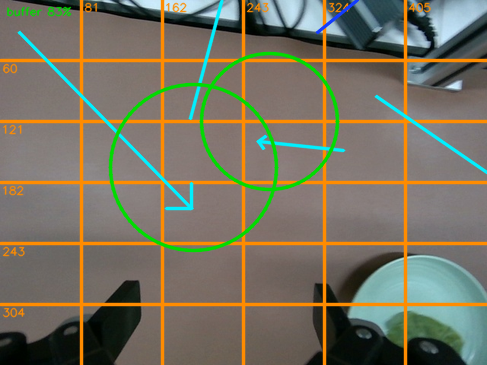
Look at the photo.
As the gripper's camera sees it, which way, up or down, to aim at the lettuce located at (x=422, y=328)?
down
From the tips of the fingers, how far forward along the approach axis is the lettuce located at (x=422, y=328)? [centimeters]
20.7 centimetres
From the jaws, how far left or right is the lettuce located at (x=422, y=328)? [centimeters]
24.1 centimetres right
